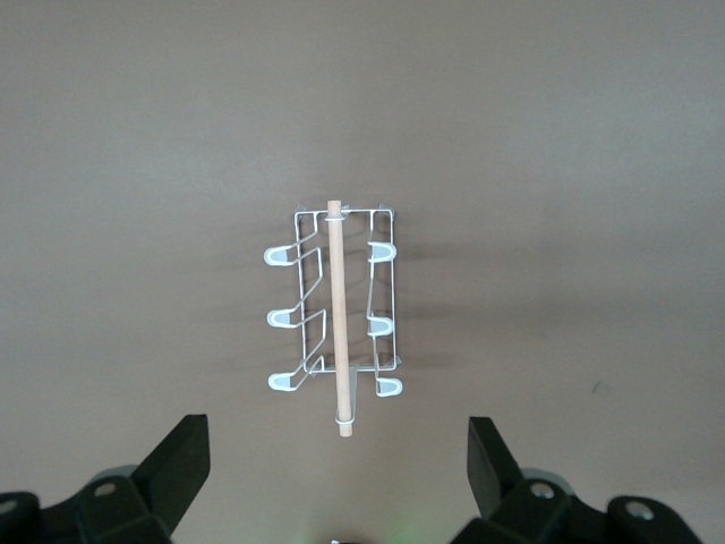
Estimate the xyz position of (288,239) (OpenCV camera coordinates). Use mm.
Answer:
(-108, -52, 613)

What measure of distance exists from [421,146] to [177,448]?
0.531 m

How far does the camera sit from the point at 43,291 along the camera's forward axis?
0.629m

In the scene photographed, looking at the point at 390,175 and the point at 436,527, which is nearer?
the point at 390,175

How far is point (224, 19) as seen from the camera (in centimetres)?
56.6

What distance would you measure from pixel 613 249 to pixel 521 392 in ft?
0.793

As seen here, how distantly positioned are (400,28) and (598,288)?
44.5cm

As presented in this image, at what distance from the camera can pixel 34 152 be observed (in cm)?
59.6

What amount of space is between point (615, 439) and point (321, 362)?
45.9cm

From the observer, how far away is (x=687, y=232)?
60.4 cm

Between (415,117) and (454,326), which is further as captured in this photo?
(454,326)

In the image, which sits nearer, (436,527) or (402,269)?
(402,269)

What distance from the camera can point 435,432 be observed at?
66.0cm

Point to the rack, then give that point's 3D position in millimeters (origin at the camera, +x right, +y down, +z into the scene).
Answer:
(334, 322), at (-32, 47, 450)

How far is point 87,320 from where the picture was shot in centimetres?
63.6

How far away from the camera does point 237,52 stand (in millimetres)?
572

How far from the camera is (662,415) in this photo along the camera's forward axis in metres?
0.650

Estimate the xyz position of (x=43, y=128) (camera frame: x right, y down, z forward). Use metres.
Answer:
(-0.438, -0.201, 0.591)
